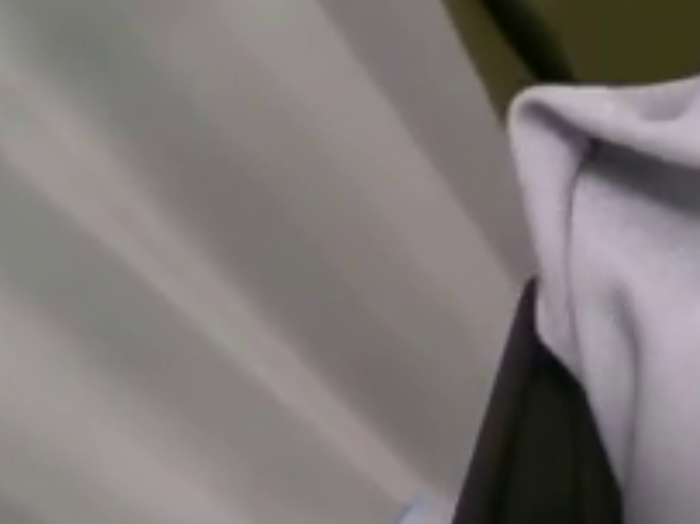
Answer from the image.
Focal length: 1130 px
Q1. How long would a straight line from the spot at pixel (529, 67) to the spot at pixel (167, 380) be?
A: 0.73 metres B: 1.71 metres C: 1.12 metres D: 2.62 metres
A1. A: 0.73 metres

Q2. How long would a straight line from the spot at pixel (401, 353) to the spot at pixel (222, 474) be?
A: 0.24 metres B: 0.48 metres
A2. A: 0.24 metres

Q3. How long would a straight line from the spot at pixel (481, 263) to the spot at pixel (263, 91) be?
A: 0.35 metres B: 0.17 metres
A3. A: 0.35 metres

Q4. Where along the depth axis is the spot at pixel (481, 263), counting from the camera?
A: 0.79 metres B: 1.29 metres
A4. B: 1.29 metres

